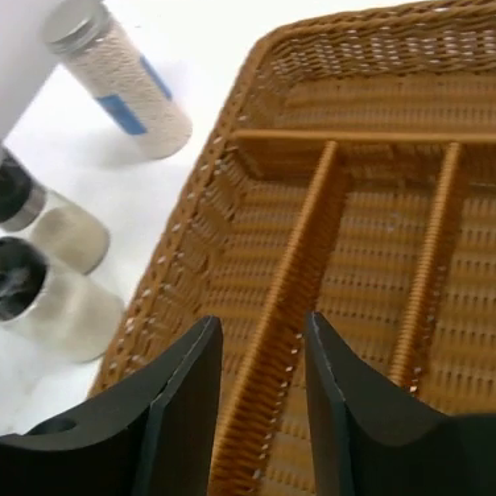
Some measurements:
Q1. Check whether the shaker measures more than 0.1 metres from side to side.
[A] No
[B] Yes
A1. A

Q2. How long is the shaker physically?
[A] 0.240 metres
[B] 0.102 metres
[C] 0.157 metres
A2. C

